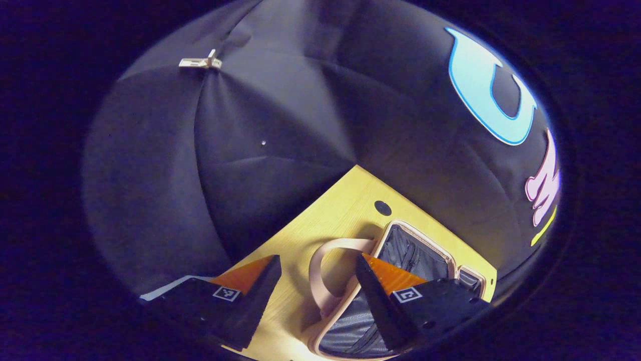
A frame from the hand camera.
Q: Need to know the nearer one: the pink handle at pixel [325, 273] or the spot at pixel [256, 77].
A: the pink handle at pixel [325, 273]
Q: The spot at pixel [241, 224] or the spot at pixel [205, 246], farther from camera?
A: the spot at pixel [241, 224]
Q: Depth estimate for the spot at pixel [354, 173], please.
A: 0.500 m
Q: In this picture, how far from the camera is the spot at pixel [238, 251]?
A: 0.482 m
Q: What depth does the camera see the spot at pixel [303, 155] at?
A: 0.491 m
